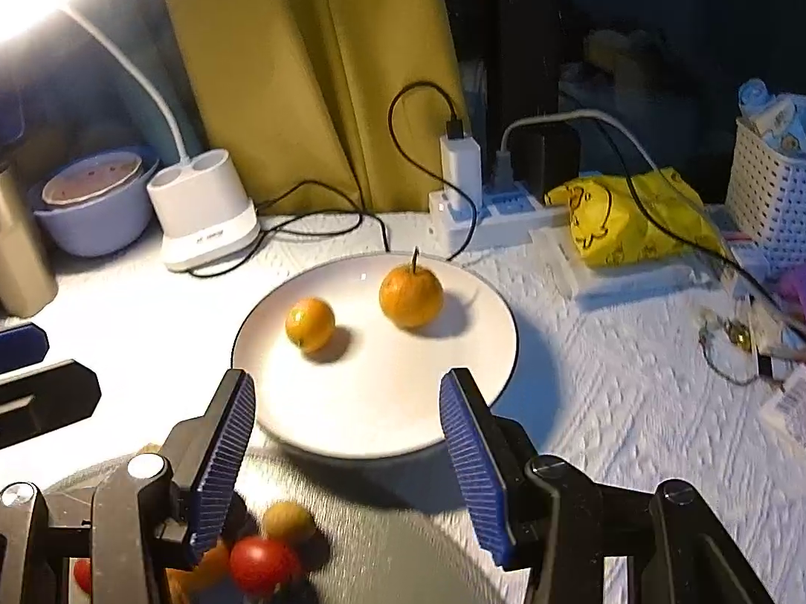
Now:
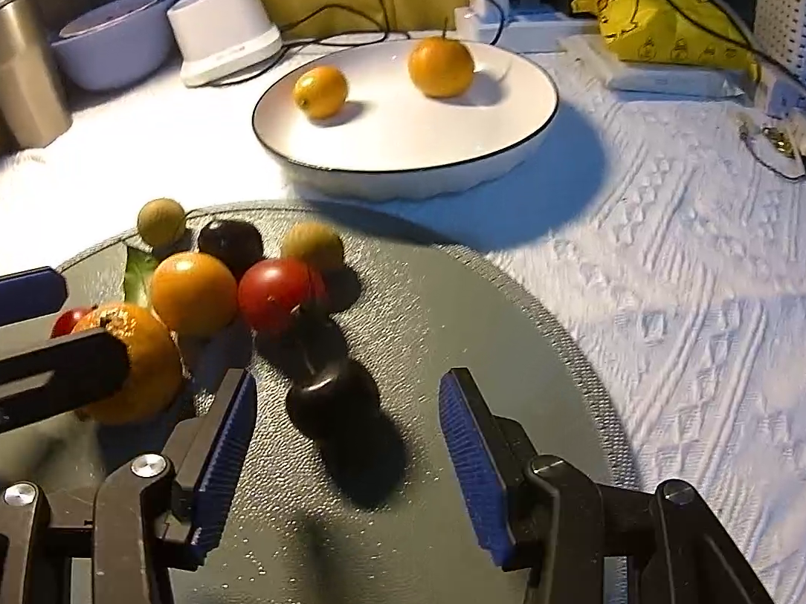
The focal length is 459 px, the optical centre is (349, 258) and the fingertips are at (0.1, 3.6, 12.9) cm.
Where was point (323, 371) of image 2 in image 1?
out of view
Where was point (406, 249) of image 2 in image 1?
[373, 515]
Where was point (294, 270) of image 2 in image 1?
[275, 554]
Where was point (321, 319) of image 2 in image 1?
[297, 590]
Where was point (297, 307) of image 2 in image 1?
[278, 586]
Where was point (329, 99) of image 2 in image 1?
[317, 337]
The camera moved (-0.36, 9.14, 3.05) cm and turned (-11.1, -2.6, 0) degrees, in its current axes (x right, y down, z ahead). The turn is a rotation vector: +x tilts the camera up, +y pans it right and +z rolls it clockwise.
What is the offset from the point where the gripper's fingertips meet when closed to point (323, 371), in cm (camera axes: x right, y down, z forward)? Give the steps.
Same point in image 1: out of view, so can't triangulate
Depth by eye ≈ 13.4 cm
Right of the camera = (x − centre x) × depth ÷ focal length = (323 − 349) × 13.4 ÷ 459 = -0.8 cm
Down from the camera = (y − centre y) × depth ÷ focal length = (371 − 258) × 13.4 ÷ 459 = 3.3 cm
Offset = (right, down, depth) − fingertips = (-0.8, 3.3, 13.4) − (0.1, 3.6, 12.9) = (-0.9, -0.3, 0.5) cm
Between the fingers? maybe
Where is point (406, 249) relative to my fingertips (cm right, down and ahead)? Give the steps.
Same point in image 1: (373, 515)
Lens distortion: too large to triangulate
Depth by eye ≈ 19.6 cm
Right of the camera = (x − centre x) × depth ÷ focal length = (406 − 349) × 19.6 ÷ 459 = 2.4 cm
Down from the camera = (y − centre y) × depth ÷ focal length = (249 − 258) × 19.6 ÷ 459 = -0.4 cm
Offset = (right, down, depth) − fingertips = (2.4, -0.4, 19.6) − (0.1, 3.6, 12.9) = (2.3, -4.0, 6.7) cm
Between the fingers? no
